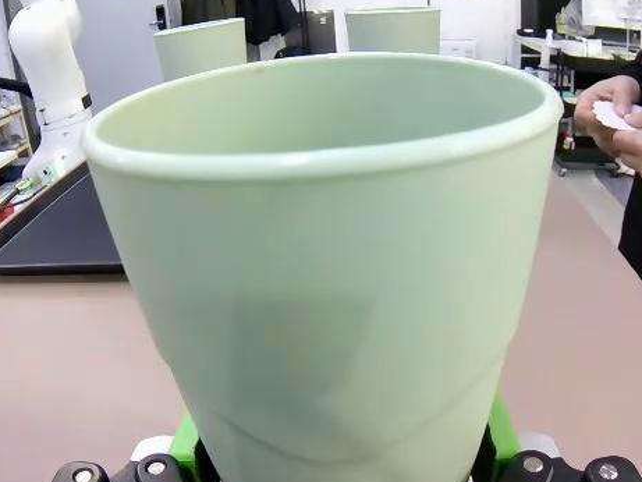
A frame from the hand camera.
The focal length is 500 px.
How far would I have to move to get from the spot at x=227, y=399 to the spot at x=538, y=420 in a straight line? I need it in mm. 179 mm
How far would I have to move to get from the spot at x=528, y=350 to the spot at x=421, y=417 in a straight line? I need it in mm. 194 mm
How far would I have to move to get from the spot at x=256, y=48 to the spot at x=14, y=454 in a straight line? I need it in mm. 4111 mm
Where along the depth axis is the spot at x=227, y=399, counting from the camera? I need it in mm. 77 mm
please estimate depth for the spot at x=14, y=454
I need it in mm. 206 mm
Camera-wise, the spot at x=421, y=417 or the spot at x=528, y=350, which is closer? the spot at x=421, y=417
